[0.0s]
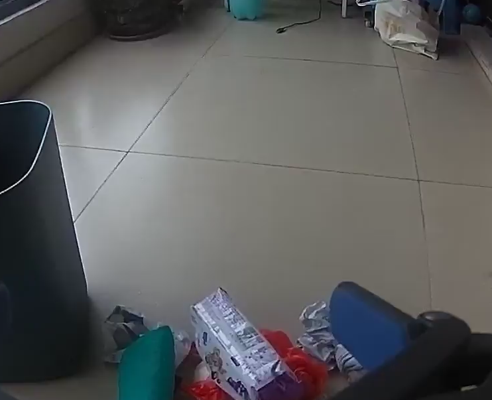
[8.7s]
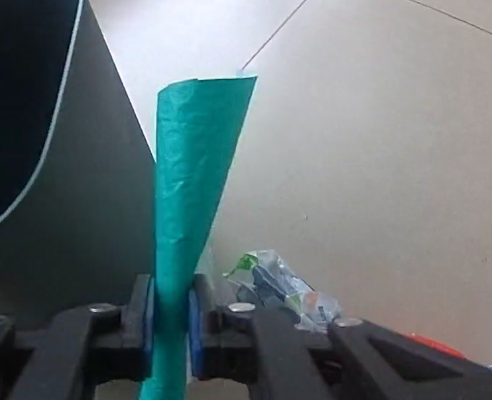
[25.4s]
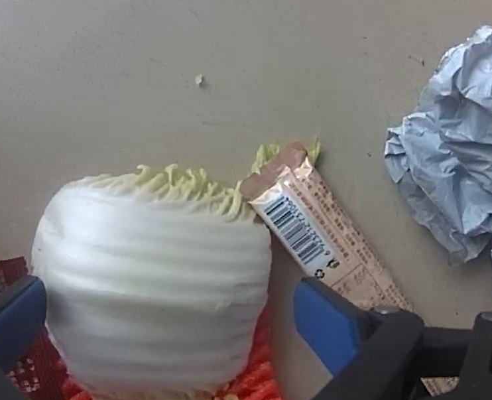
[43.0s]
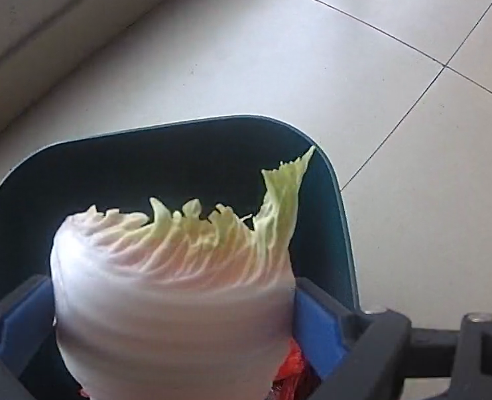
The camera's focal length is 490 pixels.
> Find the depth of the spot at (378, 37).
Estimated at 28.5 inches.
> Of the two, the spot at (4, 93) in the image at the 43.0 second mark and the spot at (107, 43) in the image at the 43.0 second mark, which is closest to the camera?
That's the spot at (4, 93) in the image at the 43.0 second mark.
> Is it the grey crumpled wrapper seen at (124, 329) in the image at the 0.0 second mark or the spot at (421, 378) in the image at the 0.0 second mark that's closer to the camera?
The spot at (421, 378) in the image at the 0.0 second mark is in front.
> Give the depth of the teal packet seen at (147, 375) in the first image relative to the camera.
The camera is 21.1 inches from the teal packet seen at (147, 375) in the first image.
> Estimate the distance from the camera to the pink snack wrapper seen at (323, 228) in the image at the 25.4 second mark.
7.4 inches from the camera.
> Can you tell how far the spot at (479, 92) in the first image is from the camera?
The spot at (479, 92) in the first image sits about 49.2 inches away.
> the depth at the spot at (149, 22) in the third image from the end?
Maybe 26.9 inches.
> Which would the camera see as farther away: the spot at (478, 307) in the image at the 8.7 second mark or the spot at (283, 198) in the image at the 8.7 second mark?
The farther one is the spot at (283, 198) in the image at the 8.7 second mark.
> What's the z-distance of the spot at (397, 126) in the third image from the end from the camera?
Close to 21.7 inches.
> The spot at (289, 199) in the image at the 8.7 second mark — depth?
The camera is 20.7 inches from the spot at (289, 199) in the image at the 8.7 second mark.
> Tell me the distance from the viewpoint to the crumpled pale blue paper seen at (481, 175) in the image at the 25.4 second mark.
It's about 7.0 inches away.
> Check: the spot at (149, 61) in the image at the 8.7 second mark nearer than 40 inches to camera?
yes
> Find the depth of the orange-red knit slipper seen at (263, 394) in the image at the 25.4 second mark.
7.2 inches, roughly.
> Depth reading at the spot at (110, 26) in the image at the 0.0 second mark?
Close to 63.9 inches.
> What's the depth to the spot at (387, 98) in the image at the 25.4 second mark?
Roughly 7.7 inches.
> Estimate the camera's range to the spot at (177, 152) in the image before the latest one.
About 7.4 inches from the camera.
